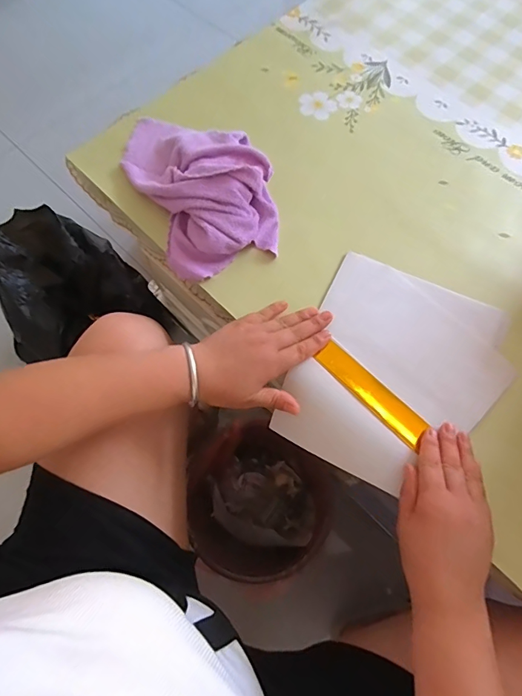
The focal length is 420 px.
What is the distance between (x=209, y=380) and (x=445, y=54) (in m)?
0.647

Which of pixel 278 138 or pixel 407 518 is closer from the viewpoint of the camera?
pixel 407 518

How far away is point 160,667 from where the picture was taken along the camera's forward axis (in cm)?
27.4

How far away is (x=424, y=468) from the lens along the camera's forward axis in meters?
0.395

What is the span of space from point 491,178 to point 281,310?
0.351 m

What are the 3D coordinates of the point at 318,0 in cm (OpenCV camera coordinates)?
(9.7, -58.6, 71.0)

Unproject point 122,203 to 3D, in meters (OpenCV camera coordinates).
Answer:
(-0.189, -0.197, 0.576)

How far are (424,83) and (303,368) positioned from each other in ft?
1.643

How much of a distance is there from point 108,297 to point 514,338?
0.704 m

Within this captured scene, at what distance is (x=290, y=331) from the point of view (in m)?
0.463

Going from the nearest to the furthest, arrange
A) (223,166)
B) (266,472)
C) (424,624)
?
(424,624)
(223,166)
(266,472)

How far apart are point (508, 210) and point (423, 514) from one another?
16.08 inches

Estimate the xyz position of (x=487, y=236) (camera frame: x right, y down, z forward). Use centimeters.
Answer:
(28.7, -14.1, 53.3)

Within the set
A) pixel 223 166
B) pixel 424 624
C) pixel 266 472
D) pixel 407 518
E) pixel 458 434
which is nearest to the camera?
pixel 424 624

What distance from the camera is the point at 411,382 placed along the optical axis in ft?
1.512

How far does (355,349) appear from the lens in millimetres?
478

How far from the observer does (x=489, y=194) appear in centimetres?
55.5

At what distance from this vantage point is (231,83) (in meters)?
0.644

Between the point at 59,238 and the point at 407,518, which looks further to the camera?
the point at 59,238

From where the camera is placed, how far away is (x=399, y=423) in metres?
0.438

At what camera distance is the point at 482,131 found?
59.8 centimetres

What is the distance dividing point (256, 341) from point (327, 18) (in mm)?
609

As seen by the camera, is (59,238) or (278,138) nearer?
(278,138)
